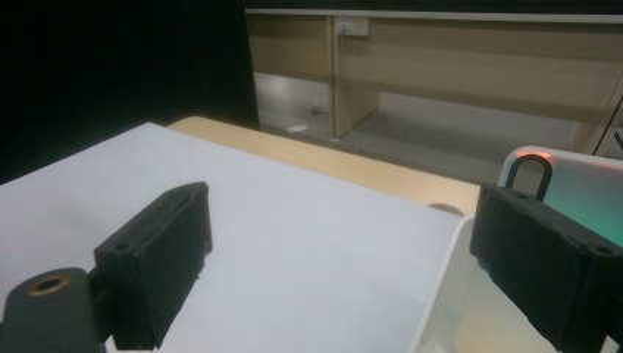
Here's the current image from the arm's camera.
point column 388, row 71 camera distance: 1553 mm.
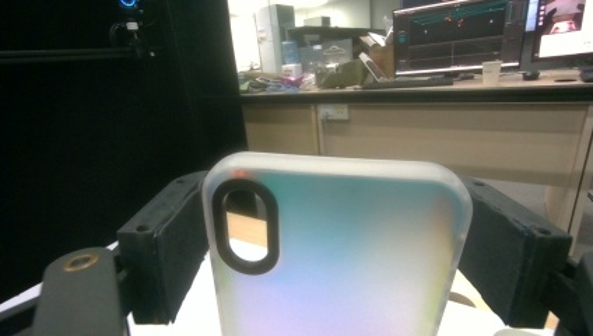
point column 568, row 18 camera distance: 1336 mm.
